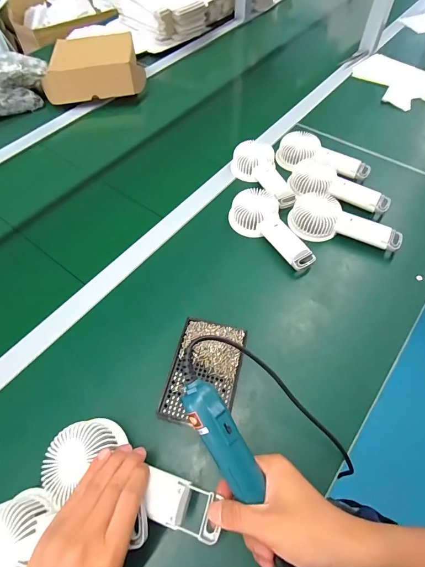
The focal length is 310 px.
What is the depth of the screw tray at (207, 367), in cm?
42.1
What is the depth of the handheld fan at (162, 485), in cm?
31.9
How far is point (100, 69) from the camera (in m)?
0.785
